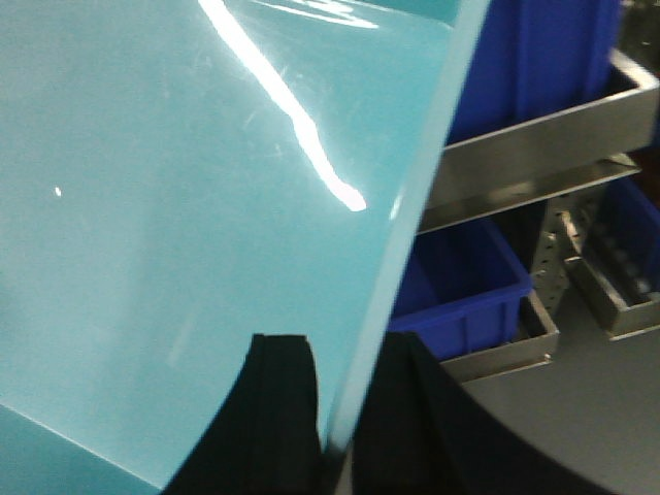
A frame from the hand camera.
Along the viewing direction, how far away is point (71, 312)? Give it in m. 0.219 metres
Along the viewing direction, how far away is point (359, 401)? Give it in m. 0.093 metres
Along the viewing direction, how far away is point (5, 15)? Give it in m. 0.222 metres
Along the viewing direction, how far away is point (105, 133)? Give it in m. 0.215 metres
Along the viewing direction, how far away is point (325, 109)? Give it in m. 0.202 metres
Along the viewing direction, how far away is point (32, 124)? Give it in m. 0.220 metres
